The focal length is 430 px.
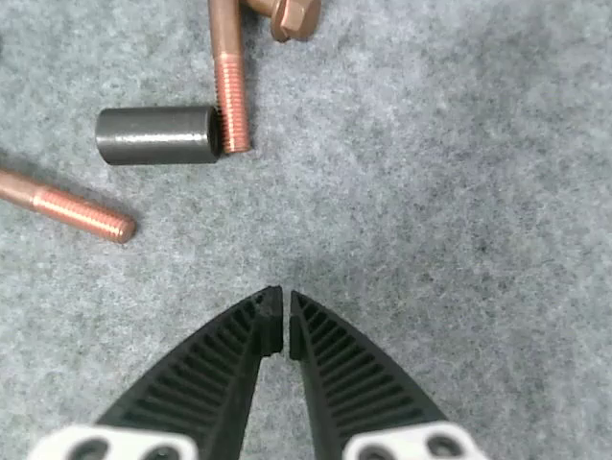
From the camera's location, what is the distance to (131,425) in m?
0.080

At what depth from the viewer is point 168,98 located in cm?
14.9

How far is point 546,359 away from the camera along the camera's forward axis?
13.4cm

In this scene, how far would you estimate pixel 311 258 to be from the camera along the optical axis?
0.463 feet

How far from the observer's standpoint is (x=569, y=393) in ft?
0.436

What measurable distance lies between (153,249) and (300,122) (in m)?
0.064

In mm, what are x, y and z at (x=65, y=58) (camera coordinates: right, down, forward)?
(-83, -59, 152)

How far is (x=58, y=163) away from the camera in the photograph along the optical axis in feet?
0.485

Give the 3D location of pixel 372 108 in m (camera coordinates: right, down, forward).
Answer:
(0.022, -0.041, 0.145)

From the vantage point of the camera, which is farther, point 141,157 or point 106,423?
point 141,157

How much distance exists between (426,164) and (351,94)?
0.035m

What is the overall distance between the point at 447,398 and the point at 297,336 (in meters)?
0.054

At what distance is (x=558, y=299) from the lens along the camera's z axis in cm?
13.6

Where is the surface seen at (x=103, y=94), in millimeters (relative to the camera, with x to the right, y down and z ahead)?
(-69, -46, 150)

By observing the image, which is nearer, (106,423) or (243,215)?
(106,423)

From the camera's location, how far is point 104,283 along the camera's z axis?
0.143m

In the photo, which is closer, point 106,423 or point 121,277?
point 106,423

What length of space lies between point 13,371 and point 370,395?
120 mm

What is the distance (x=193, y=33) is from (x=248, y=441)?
0.136 metres

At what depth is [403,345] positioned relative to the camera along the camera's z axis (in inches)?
5.38

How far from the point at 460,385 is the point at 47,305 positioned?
0.135m
